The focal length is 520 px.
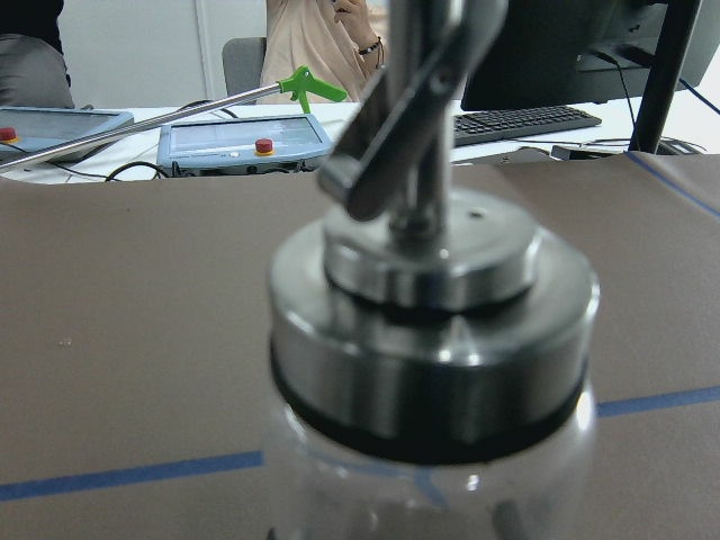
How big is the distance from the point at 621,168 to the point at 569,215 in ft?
0.604

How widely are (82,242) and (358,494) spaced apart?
383 millimetres

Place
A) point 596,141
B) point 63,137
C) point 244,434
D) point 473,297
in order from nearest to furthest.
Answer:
point 473,297
point 244,434
point 63,137
point 596,141

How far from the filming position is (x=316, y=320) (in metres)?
0.179

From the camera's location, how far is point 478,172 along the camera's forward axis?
0.641 m

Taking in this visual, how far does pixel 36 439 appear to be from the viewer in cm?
28.8

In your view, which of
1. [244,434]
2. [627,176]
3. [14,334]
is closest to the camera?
[244,434]

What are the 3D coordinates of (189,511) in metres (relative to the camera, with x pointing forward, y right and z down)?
(0.254, -0.084, 0.119)

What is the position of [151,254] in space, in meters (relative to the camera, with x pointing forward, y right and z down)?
(0.457, -0.184, -0.012)

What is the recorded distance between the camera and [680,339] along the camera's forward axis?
1.244 ft

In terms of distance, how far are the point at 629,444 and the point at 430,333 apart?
0.198 m

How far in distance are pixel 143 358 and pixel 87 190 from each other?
0.305 metres

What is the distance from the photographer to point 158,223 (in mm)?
506

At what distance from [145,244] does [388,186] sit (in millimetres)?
371

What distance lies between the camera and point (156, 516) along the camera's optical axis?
9.89 inches

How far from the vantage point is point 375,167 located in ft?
0.522

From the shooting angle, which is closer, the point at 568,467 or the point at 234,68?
the point at 568,467

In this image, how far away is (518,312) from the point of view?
0.609 feet

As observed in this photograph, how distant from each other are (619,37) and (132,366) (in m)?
0.792

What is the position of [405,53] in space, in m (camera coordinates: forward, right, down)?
(0.149, 0.013, -0.062)

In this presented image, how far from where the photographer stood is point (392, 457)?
7.04 inches

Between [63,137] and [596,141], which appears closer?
[63,137]

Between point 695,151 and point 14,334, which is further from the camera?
point 695,151
